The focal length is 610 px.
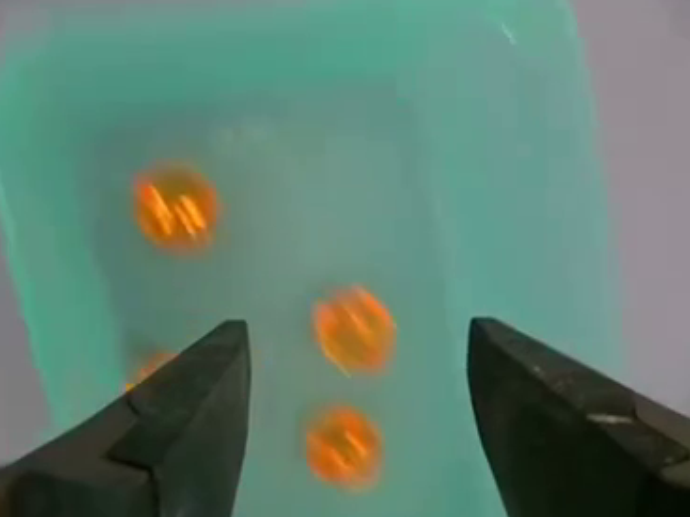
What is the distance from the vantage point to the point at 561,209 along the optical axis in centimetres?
21.5

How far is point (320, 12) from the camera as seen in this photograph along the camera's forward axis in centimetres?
18.7

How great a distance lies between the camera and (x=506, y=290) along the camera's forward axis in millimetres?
208

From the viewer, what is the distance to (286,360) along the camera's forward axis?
0.186 m

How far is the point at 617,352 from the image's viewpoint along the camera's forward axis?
0.224m

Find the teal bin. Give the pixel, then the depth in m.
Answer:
[514, 181], 0.209 m

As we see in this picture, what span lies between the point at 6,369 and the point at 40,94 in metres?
0.077

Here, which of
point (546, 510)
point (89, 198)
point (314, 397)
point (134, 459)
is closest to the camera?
point (134, 459)

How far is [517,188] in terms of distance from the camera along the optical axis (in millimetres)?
209

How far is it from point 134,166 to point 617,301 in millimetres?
171

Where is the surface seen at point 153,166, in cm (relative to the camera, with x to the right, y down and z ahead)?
(-5.5, -2.7, 17.3)

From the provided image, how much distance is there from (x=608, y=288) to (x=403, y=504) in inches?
4.09

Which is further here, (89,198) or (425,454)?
(425,454)

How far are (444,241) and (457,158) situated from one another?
0.090ft

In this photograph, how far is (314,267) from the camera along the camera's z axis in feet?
0.616

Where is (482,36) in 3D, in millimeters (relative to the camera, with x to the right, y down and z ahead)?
(45, -73, 204)

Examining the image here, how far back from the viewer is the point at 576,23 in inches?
8.43

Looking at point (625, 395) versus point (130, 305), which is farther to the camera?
point (130, 305)
